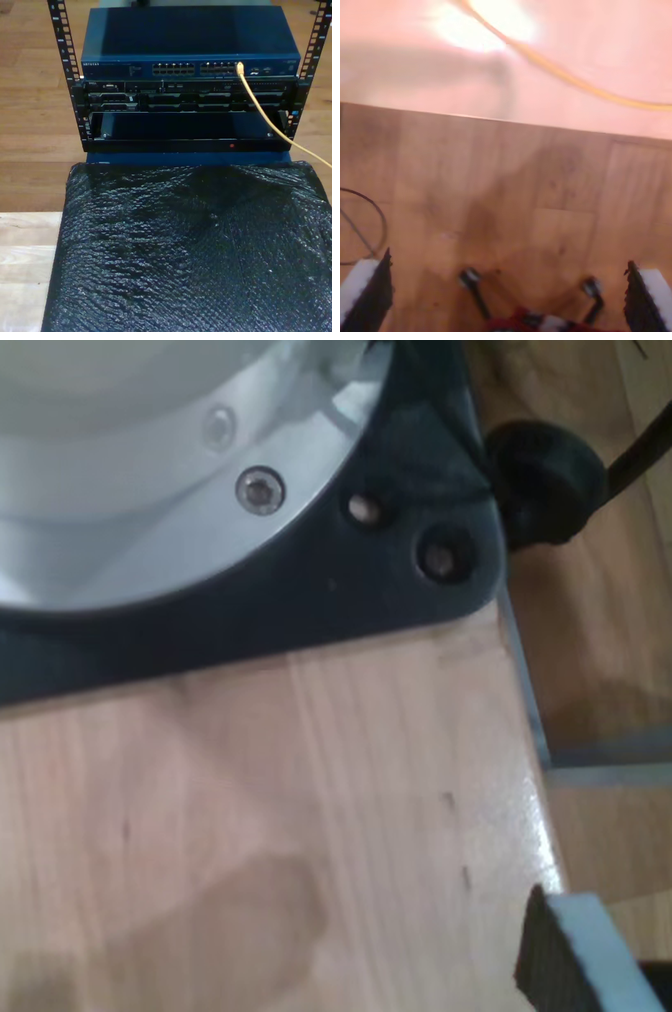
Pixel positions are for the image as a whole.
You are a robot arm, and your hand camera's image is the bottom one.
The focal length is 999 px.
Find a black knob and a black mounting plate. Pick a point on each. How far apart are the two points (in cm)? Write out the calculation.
Black knob: pixel (543, 480), depth ≈ 18.9 cm
Black mounting plate: pixel (374, 578), depth ≈ 18.8 cm
Gap in the image plane ≈ 3.6 cm
Depth gap = 18.9 - 18.8 = 0.1 cm
Straight-line distance = sqrt(gap in the image plane^2 + depth gap^2) = sqrt(3.6^2 + 0.1^2) = 3.6 cm
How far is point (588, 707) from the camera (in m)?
1.040
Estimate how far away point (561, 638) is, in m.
1.045
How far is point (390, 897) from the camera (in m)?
0.185
